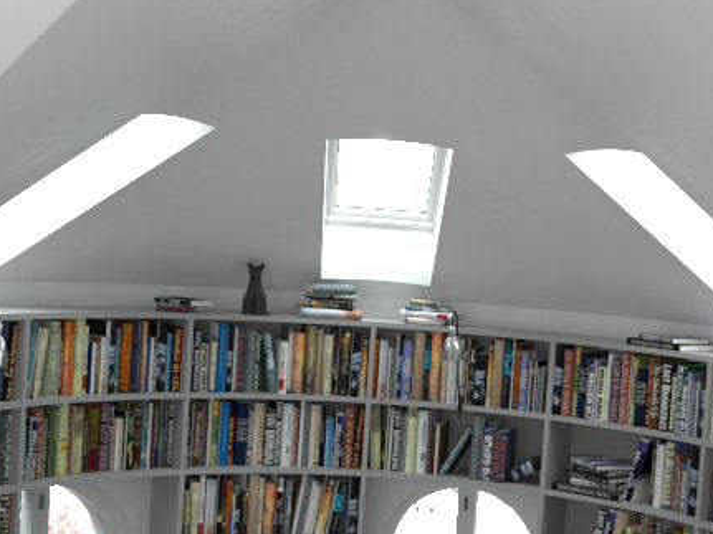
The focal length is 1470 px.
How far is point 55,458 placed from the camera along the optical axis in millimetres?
6923

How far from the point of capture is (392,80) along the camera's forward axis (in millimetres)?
6260

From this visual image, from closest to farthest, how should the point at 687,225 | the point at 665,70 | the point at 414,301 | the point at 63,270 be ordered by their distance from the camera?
the point at 665,70, the point at 687,225, the point at 63,270, the point at 414,301

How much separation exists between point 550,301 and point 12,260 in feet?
8.80

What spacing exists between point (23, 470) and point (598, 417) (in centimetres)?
273

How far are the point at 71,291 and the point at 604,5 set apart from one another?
3.85 m

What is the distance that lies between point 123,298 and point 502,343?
191 centimetres

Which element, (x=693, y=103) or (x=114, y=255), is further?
(x=114, y=255)

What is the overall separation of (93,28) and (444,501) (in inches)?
1114

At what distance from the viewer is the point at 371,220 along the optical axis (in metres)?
7.67

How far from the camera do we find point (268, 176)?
22.4 feet

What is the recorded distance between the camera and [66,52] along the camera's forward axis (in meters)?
3.97

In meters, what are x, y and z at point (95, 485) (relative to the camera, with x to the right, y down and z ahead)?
(-1.30, 1.09, 7.43)

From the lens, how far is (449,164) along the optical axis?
684cm

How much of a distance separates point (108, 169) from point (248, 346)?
133 centimetres

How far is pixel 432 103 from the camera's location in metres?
6.37

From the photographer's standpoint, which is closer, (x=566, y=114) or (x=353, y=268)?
(x=566, y=114)

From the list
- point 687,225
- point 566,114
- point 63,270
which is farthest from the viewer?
point 63,270

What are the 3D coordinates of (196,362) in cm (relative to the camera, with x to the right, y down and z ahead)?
(-79, 48, 738)

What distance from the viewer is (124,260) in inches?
284

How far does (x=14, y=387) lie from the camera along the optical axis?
6.68m

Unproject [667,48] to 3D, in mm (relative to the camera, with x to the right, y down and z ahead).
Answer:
(873, -613, 4082)

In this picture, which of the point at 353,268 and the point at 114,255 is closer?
the point at 114,255
